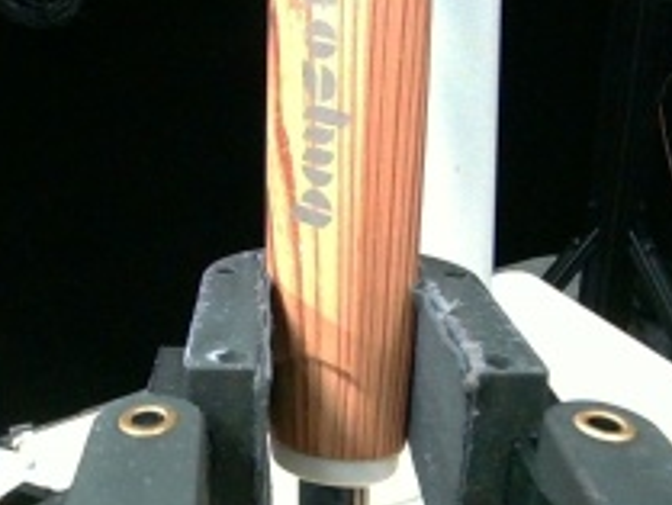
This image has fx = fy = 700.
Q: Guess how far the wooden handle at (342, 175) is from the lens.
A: 0.088 m
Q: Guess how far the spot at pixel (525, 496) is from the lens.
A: 0.074 m
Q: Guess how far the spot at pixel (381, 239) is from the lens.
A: 0.090 m
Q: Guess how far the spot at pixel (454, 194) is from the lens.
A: 0.162 m
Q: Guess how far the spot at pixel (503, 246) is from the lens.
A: 1.585 m
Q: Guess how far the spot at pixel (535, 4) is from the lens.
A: 1.352 m
